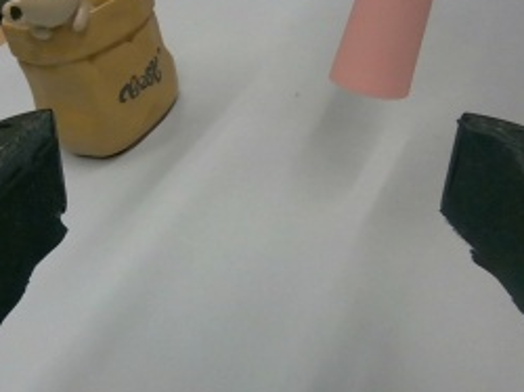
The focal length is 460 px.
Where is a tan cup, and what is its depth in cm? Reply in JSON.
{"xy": [99, 70], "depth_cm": 22.2}
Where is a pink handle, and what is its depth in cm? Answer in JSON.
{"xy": [378, 53], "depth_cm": 16.1}
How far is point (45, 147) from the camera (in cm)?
9.0
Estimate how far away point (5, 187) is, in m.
0.077
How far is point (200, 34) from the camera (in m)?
0.342
